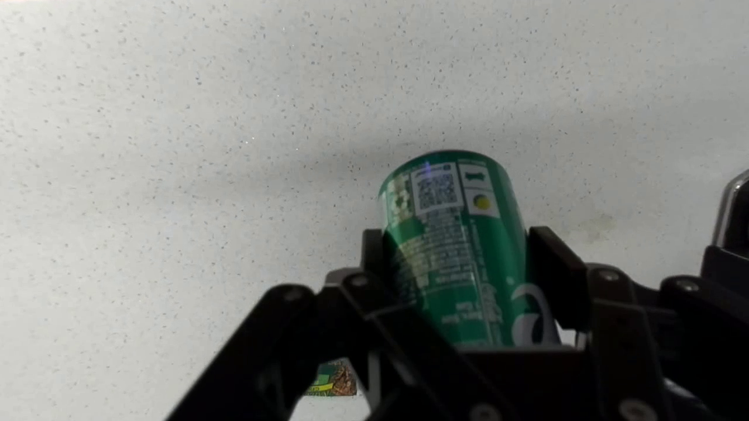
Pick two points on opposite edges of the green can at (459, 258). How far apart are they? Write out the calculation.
Actual size ~ 5.0 cm
Edges: (392, 280), (526, 238)
Apparent size = sqrt((526 - 392)**2 + (280 - 238)**2) = 140 px
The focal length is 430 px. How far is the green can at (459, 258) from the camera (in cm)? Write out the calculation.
Distance from the camera = focal length * actual size / apparent size = 430 * 5.0 / 140 = 15.4 cm
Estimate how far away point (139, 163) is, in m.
0.388
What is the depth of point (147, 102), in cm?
37.2
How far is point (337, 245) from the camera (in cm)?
45.5
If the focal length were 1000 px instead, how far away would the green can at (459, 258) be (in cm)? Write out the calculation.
Distance from the camera = focal length * actual size / apparent size = 1000 * 5.0 / 140 = 35.7 cm
